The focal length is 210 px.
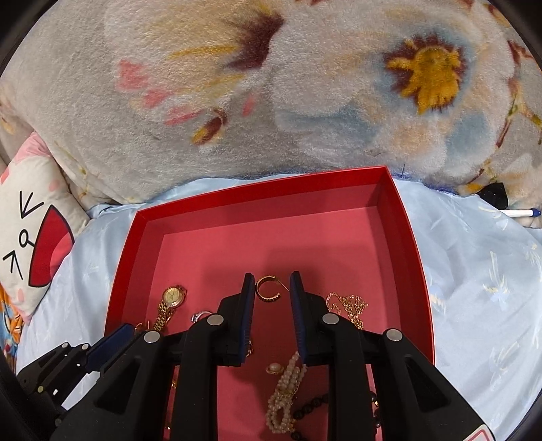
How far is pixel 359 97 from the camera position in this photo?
125 millimetres

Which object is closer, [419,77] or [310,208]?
[419,77]

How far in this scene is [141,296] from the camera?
0.179 metres

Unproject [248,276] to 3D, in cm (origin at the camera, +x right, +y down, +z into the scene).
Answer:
(-1.4, 2.7, 11.5)

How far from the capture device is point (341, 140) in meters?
0.169

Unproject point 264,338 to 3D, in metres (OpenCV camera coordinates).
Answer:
(-0.006, 0.083, 0.144)

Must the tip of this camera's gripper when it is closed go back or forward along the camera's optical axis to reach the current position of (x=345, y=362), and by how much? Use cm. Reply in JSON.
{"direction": "back", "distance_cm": 7.7}

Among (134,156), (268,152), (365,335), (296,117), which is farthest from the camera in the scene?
(134,156)

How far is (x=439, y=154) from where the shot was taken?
0.475 ft

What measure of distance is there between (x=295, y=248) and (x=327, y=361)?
0.116 m

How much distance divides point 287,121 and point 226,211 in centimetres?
9.8

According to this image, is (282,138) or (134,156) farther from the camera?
(134,156)

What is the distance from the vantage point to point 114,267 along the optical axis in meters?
0.223

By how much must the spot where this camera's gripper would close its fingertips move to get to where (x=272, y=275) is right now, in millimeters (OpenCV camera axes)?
(-1, 2, 39)

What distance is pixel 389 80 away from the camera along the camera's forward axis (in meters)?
0.103

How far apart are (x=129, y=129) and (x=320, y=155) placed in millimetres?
215

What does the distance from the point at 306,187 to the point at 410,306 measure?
115mm

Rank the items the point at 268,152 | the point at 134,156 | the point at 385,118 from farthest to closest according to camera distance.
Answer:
the point at 134,156 > the point at 268,152 > the point at 385,118

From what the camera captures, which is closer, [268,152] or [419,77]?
[419,77]

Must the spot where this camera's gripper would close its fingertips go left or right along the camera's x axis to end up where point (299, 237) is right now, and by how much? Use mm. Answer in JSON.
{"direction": "right", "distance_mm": 22}

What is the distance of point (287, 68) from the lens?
11.7 cm

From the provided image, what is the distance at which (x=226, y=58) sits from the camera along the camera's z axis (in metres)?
0.113

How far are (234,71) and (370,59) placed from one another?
0.322ft

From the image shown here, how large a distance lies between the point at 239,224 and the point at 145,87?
0.165 meters

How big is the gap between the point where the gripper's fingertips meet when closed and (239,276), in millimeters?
55

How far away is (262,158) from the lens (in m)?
0.212

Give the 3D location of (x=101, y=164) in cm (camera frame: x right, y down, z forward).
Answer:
(-26.8, -9.9, 23.6)
